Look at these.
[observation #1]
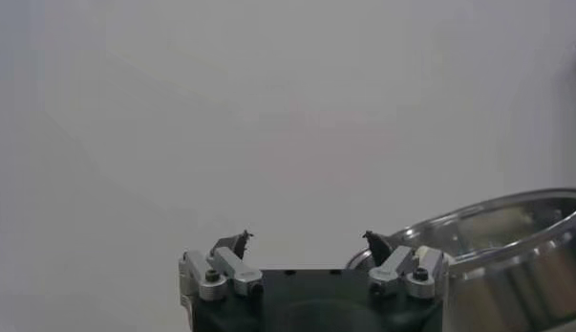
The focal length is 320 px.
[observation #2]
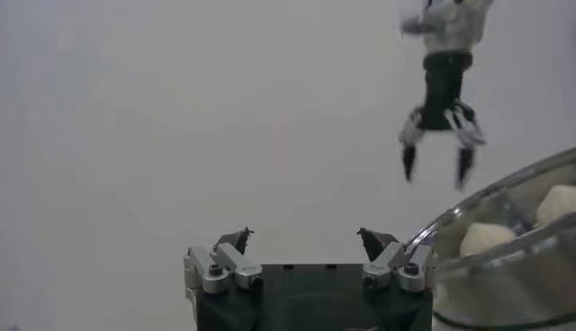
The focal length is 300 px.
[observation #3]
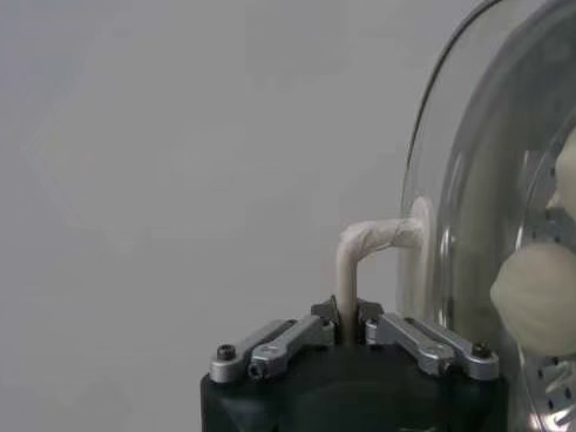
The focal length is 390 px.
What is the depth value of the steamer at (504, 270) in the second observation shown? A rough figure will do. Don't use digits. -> Twenty-four centimetres
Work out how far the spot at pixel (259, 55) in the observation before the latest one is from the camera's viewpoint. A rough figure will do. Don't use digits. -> Seventy-three centimetres
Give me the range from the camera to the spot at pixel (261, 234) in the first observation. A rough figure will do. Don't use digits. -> Seventy centimetres
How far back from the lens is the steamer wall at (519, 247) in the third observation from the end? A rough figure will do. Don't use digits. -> Twenty-seven centimetres
